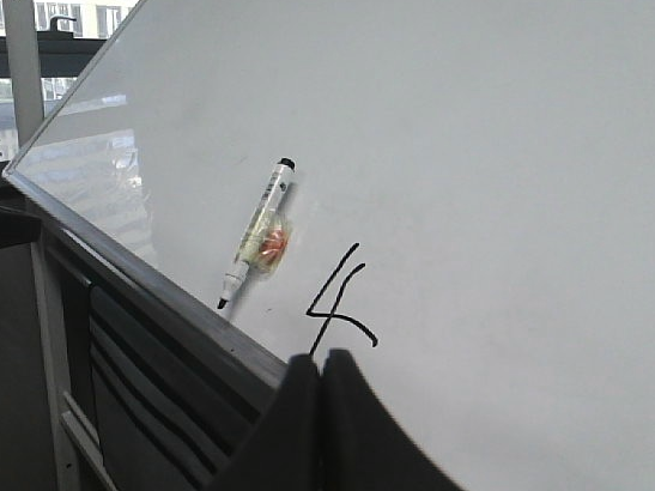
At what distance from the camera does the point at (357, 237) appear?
42.0 centimeters from the camera.
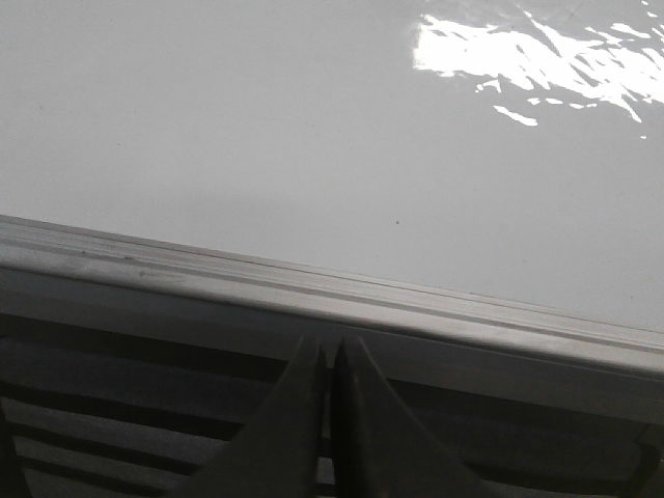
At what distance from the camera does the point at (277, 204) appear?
20.2 centimeters from the camera.
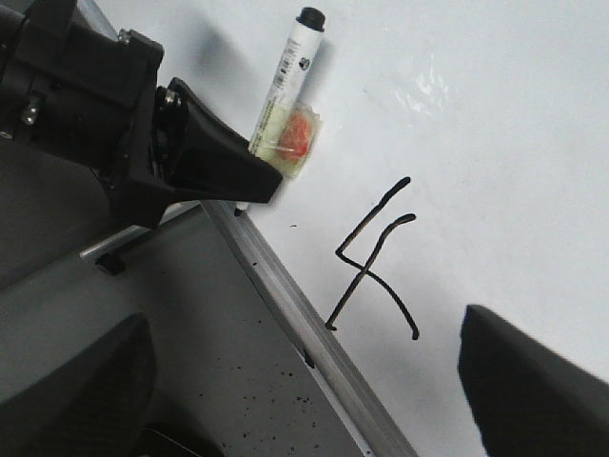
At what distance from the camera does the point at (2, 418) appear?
7.0 centimeters from the camera.
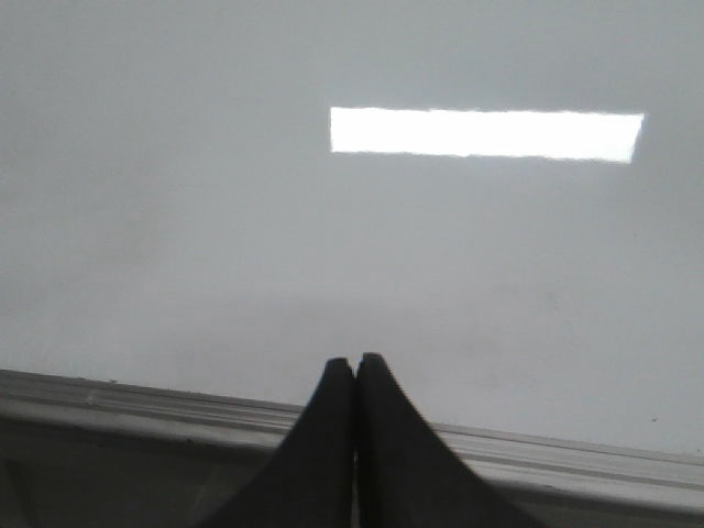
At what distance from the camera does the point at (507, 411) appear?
20.3 centimeters from the camera.
